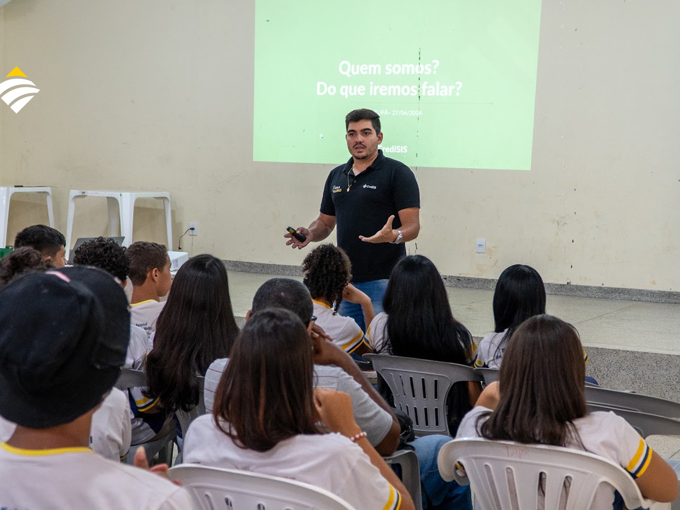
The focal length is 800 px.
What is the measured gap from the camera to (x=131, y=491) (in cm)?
89

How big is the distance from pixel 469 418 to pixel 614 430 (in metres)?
0.35

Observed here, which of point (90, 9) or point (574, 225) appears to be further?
point (90, 9)

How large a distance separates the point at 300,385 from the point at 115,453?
0.55 meters

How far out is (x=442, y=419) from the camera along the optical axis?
2.76 meters

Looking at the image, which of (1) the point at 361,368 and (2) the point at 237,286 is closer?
(1) the point at 361,368

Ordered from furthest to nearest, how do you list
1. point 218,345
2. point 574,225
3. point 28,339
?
point 574,225 > point 218,345 > point 28,339

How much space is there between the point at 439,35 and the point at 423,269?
413 cm

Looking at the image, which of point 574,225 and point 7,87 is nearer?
point 574,225

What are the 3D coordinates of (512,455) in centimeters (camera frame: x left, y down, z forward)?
(-39, 45, 178)

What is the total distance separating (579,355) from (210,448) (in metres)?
0.84

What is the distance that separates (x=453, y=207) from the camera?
6667 mm

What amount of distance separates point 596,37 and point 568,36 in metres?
0.21

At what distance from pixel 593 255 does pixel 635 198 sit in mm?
538

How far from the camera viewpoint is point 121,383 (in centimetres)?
242

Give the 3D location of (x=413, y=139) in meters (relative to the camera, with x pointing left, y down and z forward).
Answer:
(-0.61, -0.96, 6.65)

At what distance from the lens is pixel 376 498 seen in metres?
1.53

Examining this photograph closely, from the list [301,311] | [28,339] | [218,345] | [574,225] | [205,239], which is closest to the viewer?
[28,339]

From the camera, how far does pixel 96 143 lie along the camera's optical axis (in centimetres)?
786

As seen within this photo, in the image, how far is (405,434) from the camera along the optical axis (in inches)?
88.3

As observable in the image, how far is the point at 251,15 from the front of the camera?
23.4ft

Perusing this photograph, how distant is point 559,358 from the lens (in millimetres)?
1770

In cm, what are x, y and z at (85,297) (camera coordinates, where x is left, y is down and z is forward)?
(28, 5, 89)
